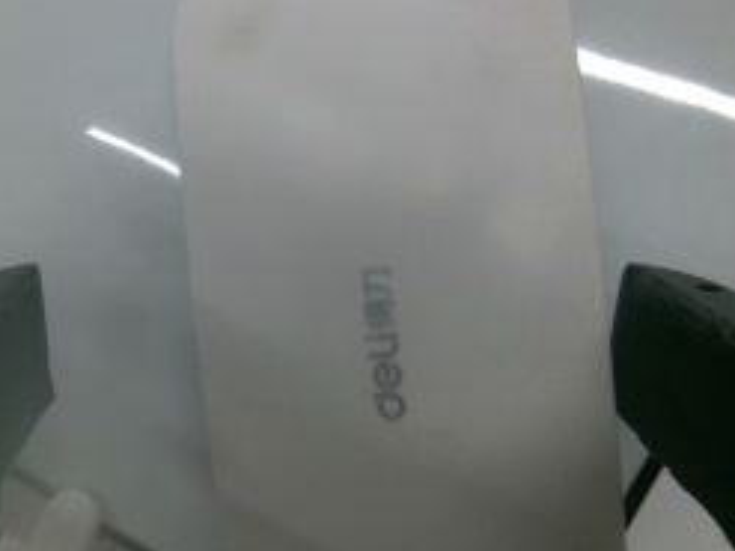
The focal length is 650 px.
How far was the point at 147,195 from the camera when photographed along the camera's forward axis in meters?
0.13

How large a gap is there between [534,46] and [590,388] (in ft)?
0.18

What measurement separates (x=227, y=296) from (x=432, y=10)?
0.201ft

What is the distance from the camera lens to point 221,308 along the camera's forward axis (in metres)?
0.12

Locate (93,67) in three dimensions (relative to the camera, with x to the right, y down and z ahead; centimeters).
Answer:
(-5.8, -4.4, 12.9)

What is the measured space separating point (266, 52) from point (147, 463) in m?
0.09

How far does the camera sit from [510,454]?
3.92 inches

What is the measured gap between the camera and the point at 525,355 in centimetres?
10.0

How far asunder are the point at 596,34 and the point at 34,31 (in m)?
0.11

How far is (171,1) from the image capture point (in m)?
0.13

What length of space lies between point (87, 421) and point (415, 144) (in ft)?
0.30

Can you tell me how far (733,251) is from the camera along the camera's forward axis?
0.394 ft

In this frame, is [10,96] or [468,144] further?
[10,96]

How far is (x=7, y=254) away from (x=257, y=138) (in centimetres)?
6.7

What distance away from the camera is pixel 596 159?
12.1 cm

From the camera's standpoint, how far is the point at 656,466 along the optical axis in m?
0.12

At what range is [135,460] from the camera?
5.28 inches

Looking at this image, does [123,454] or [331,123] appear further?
[123,454]

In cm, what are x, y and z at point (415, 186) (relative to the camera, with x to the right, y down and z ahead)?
(0.8, -1.5, 11.0)

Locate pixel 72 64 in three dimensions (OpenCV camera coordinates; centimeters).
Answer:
(-6.3, -4.5, 12.9)
